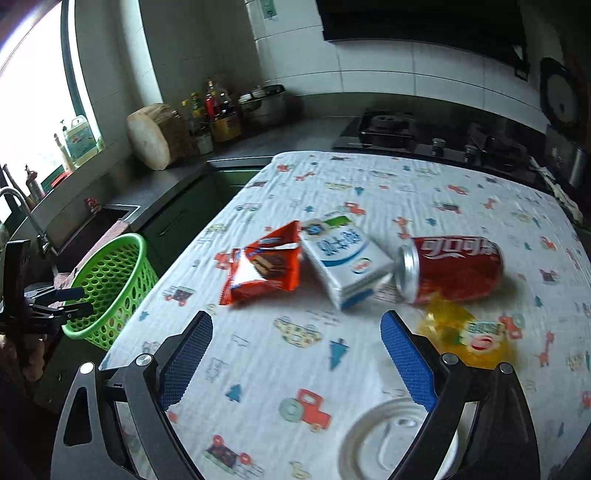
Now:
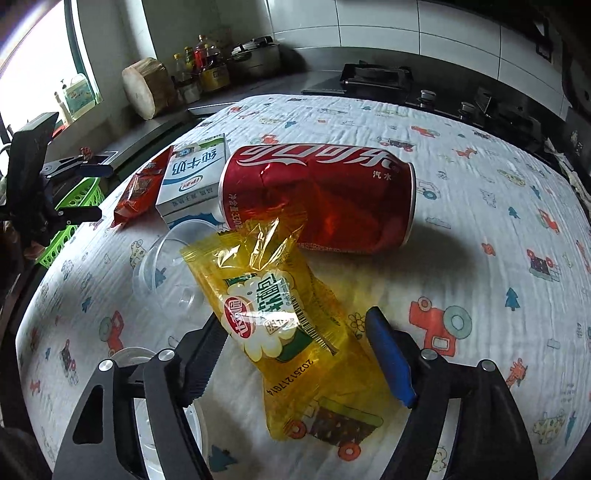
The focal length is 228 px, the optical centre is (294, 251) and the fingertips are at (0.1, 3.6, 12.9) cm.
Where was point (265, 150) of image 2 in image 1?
[436, 247]
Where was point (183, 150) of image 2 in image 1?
[309, 226]
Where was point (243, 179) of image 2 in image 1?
[433, 269]
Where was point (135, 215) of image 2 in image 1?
[266, 292]
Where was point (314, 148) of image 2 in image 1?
[459, 243]
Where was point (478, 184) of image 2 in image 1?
[505, 231]
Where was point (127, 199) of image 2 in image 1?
[259, 277]
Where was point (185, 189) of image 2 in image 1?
[361, 272]
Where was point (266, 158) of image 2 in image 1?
[442, 253]
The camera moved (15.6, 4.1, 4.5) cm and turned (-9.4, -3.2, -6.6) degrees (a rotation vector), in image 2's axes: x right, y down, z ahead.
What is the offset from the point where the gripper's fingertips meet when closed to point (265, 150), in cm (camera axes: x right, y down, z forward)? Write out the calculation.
Match in image 1: (436, 247)
Lens distortion: too large to triangulate
Depth by eye ≈ 12.3 cm
Right of the camera ≈ -1.7 cm
Down from the camera ≈ -5.9 cm
From the fingertips = (right, down, depth) − fingertips = (-1.7, -5.9, 12.3) − (0.1, 3.6, 12.9) = (-1.8, -9.5, -0.6) cm
Between the fingers? no
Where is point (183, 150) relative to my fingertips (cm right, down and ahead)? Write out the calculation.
Match in image 1: (309, 226)
Lens distortion: too large to triangulate
Depth by eye ≈ 20.6 cm
Right of the camera ≈ -12.0 cm
Down from the camera ≈ -10.9 cm
From the fingertips = (right, down, depth) − fingertips = (-12.0, -10.9, 20.6) − (0.1, 3.6, 12.9) = (-12.1, -14.5, 7.7) cm
Between the fingers? no
